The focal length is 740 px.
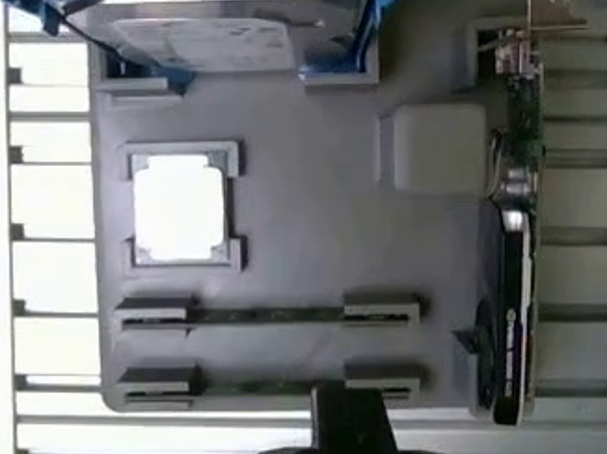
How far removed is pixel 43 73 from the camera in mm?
365

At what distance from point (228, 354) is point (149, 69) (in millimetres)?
145

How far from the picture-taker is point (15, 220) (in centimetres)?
37.3

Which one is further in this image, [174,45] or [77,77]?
[77,77]

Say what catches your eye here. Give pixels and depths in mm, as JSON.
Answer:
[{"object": "ram", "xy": [270, 315], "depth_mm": 367}]

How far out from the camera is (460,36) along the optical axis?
34.3cm

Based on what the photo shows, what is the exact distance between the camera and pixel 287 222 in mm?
363

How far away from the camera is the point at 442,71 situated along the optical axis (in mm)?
355

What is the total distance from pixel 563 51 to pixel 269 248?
177mm

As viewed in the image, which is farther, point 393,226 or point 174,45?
point 393,226

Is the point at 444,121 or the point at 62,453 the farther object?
the point at 62,453

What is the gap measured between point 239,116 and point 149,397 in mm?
142

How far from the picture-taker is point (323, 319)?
14.11 inches

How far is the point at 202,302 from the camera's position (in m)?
0.368

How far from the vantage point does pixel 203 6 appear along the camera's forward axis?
0.221 m

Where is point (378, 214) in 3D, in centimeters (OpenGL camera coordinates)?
(3.7, 0.6, -36.2)

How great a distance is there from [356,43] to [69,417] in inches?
9.56

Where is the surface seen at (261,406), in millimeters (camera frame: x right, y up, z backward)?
(-21, -92, -377)
